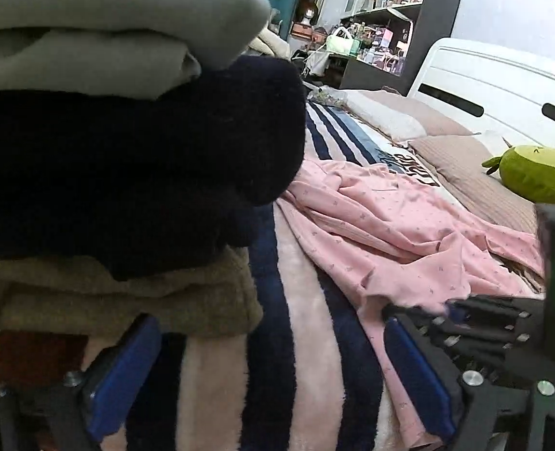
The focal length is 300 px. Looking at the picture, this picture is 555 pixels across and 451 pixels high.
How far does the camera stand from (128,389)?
0.251ft

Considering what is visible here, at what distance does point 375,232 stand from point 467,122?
1114 mm

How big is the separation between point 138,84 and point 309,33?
3222mm

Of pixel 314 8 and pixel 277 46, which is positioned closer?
pixel 277 46

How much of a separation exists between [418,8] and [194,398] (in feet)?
6.683

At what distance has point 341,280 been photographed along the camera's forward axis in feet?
0.825

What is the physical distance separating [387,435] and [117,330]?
20.1 cm

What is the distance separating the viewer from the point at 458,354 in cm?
12.6

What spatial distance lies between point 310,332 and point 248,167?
14.2 cm

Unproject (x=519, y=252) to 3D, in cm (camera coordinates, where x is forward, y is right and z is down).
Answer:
(39.5, 43.0, 4.4)

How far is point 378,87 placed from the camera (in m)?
1.494

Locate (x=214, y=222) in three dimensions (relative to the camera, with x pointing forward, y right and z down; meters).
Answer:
(0.109, -0.024, -0.001)

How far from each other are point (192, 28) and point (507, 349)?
0.673ft

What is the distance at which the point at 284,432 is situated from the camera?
0.154 m

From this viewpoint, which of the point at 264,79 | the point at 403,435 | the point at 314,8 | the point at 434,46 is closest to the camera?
the point at 264,79

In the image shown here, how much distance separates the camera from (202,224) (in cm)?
10.6

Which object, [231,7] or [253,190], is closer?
[231,7]

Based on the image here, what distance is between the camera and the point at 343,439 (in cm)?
16.0

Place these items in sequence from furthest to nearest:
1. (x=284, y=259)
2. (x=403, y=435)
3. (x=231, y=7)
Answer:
(x=284, y=259)
(x=403, y=435)
(x=231, y=7)

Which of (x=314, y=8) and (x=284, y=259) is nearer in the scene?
(x=284, y=259)

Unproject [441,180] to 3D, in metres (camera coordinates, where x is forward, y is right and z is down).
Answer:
(0.701, 0.439, -0.124)

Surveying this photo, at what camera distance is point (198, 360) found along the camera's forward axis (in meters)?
0.166

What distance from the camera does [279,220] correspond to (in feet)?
1.086
